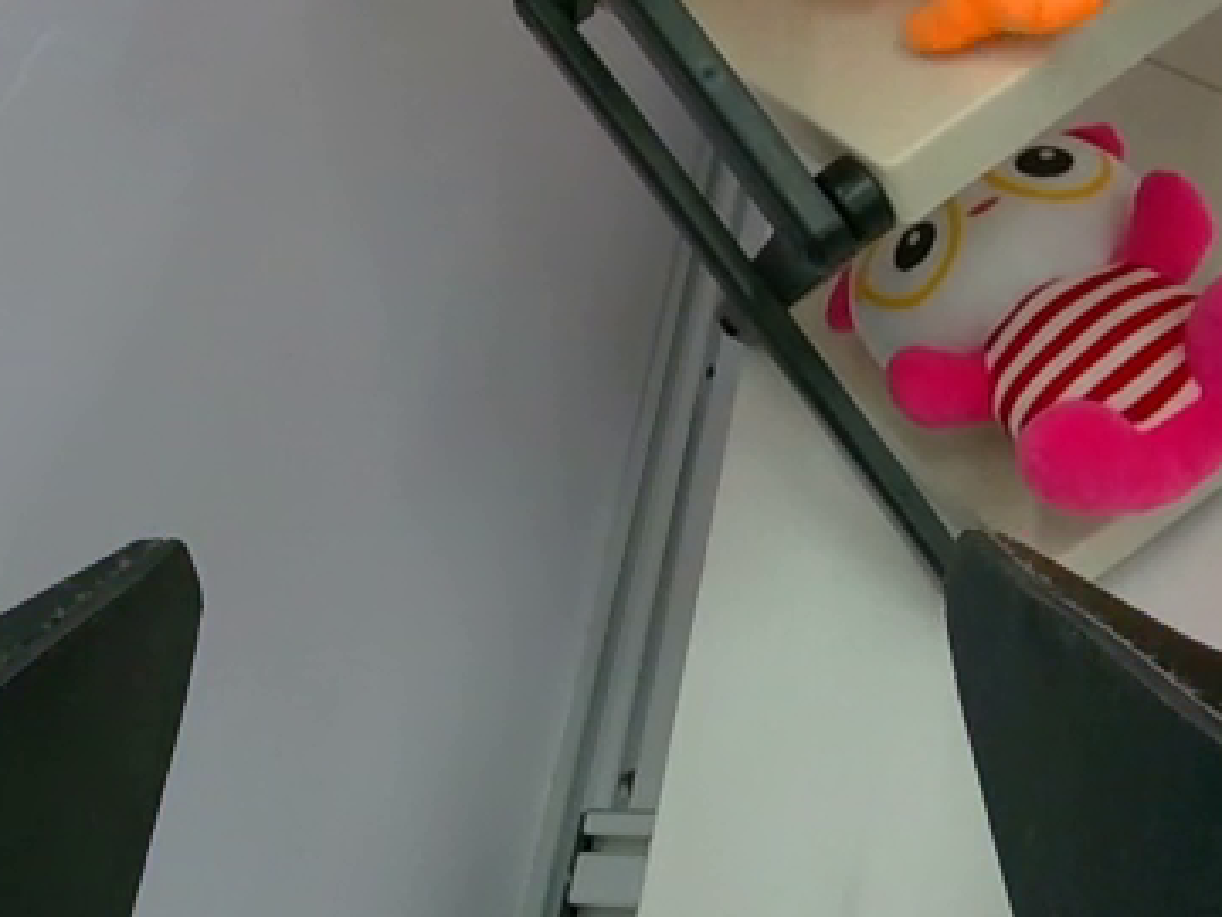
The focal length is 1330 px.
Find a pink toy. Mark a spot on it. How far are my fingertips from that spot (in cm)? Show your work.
Where the fingertips would meet: pixel (565, 566), depth ≈ 14.9 cm
Pink toy: pixel (1033, 310), depth ≈ 48.9 cm
Ahead = object depth − fingertip depth = 48.9 − 14.9 = 34.0 cm
Right of the fingertips ≈ 17.5 cm
Down from the fingertips ≈ -5.0 cm
Distance = √(ahead² + right² + down²) = √(34.0² + 17.5² + (-5.0)²) = 38.6 cm
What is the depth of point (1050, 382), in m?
0.472
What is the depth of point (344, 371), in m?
0.533
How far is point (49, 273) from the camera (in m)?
0.415
